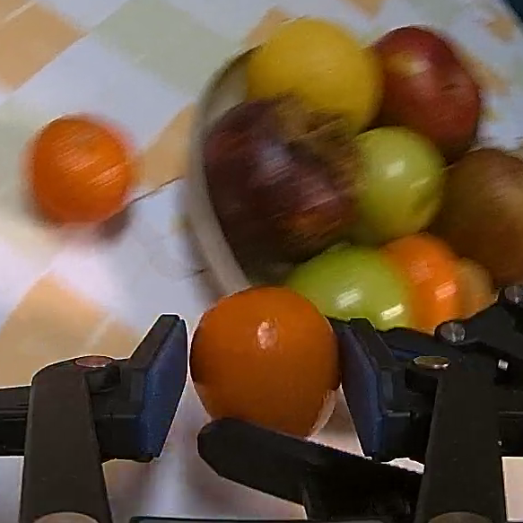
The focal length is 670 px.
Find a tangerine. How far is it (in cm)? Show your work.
Pixel: (263, 350)
Edge pixels: (252, 423), (281, 287)
Size in the image = sqrt((281 - 252)**2 + (423 - 287)**2) = 139 px
Real size ~ 3.2 cm
Distance = focal length * real size / size in the image = 670 * 3.2 / 139 = 15.4 cm
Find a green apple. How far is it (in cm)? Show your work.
Pixel: (402, 168)
Edge pixels: (398, 236), (400, 127)
Size in the image = sqrt((400 - 398)**2 + (236 - 127)**2) = 109 px
Real size ~ 4.3 cm
Distance = focal length * real size / size in the image = 670 * 4.3 / 109 = 26.4 cm
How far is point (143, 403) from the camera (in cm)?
10.0
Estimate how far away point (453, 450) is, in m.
0.076
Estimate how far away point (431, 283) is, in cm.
23.7
